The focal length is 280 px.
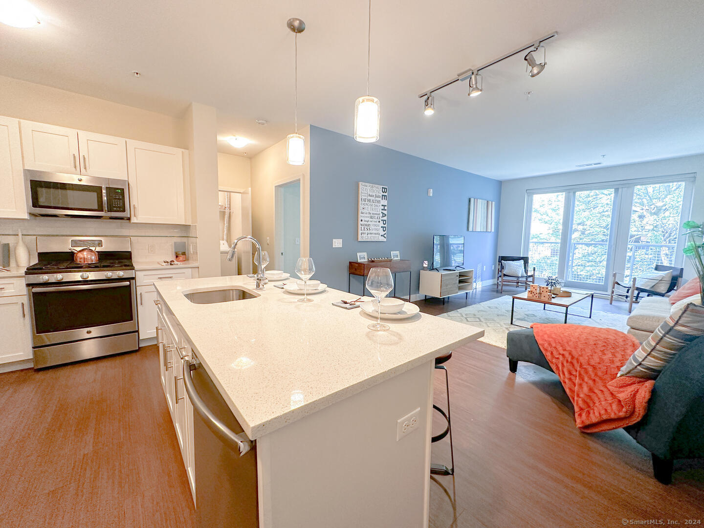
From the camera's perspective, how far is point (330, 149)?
3816 mm

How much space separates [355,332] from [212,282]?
1405mm

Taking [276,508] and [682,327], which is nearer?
[276,508]

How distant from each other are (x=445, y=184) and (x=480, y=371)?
4.15m

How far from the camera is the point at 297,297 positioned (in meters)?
1.65

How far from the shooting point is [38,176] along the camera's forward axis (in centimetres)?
252

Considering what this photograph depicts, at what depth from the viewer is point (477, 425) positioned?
184 cm

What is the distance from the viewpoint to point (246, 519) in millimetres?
688

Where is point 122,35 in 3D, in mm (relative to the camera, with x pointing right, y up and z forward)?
(-1694, 1683, 2037)

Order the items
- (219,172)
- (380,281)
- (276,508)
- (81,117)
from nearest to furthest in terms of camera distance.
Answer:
(276,508) < (380,281) < (81,117) < (219,172)

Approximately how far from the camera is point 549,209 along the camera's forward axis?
640cm

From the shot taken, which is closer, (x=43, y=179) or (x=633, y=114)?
(x=43, y=179)

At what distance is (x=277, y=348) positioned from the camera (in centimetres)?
90

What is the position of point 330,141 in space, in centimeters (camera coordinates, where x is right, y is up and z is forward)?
(-29, 170, 381)

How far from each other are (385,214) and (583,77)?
2.74 meters

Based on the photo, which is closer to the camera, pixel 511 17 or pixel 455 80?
pixel 511 17

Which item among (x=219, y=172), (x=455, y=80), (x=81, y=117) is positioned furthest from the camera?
(x=219, y=172)

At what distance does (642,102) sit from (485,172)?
3445 mm

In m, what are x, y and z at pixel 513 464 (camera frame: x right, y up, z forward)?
(0.89, -1.11, 1.53)

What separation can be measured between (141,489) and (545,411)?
2.51 metres

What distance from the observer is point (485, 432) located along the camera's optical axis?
1.77m

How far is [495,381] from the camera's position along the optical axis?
7.79ft

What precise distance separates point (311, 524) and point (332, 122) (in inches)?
148
